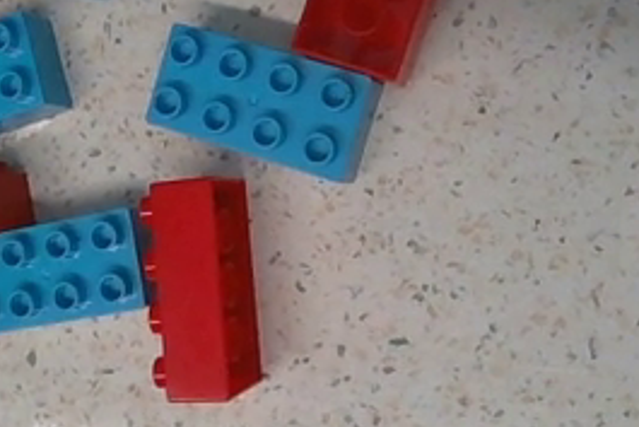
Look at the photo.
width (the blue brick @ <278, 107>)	0.031 metres.
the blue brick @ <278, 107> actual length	0.065 metres.
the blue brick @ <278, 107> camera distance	0.274 metres.
